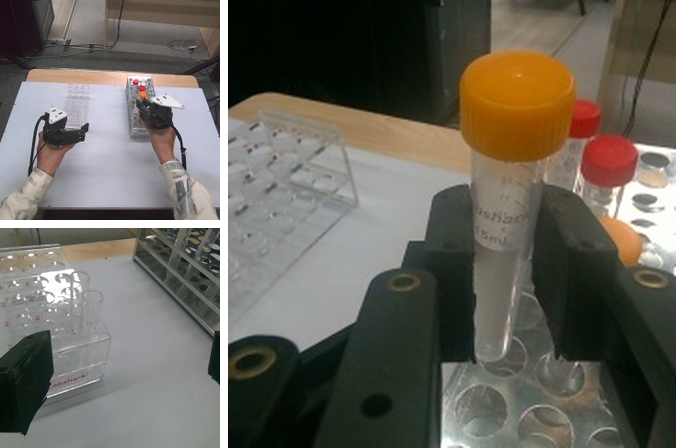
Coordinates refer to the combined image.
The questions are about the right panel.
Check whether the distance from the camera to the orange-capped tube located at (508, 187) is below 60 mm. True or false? false
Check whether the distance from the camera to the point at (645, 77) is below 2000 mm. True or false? true
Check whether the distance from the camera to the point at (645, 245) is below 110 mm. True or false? false
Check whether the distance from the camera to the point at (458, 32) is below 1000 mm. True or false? false
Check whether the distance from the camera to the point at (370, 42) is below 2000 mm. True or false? true
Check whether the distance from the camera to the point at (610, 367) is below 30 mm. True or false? false
